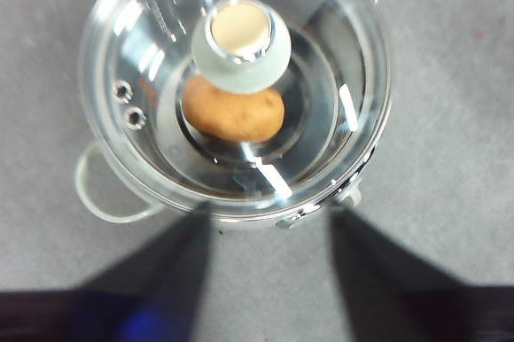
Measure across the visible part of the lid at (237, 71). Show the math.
True size: about 24.1 cm
Opposite edges: (81, 71), (387, 71)
Size in pixels = 387 - 81 = 306 px
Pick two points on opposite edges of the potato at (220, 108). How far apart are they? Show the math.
True size: about 9.2 cm
Opposite edges: (183, 102), (283, 120)
Size in pixels = sqrt((283 - 183)^2 + (120 - 102)^2) = 102 px
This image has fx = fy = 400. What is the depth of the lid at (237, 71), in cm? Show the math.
Distance = focal length * true size / size in pixels = 400 * 24.1 / 306 = 31.5 cm
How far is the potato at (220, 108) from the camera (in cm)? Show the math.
Distance = focal length * true size / size in pixels = 400 * 9.2 / 102 = 36.1 cm
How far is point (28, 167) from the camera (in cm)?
43.5
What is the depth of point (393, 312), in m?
0.081
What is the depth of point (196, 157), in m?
0.374
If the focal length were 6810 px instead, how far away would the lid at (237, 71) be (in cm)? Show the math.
Distance = focal length * true size / size in pixels = 6810 * 24.1 / 306 = 536.3 cm
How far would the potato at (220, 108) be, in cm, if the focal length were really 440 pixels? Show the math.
Distance = focal length * true size / size in pixels = 440 * 9.2 / 102 = 39.7 cm
